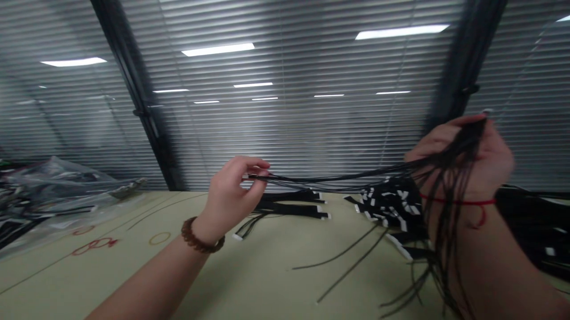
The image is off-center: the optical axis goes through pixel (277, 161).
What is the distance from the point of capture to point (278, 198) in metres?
0.52

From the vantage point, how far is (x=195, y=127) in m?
0.59

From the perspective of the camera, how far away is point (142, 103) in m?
0.52

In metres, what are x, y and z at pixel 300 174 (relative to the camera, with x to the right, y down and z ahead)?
(0.114, 0.084, 0.702)

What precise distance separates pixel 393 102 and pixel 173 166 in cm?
92.0

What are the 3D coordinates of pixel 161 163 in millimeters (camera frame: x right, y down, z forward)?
(-502, 10, 614)

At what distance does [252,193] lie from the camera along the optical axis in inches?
7.02

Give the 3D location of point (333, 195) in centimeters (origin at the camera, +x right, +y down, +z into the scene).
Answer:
(21.4, 17.4, 54.6)

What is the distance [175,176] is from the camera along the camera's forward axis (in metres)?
0.64

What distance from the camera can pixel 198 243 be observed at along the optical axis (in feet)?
0.51

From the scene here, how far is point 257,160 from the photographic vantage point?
0.588ft

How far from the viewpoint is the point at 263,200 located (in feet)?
1.68

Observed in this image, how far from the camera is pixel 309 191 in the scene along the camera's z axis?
0.56m
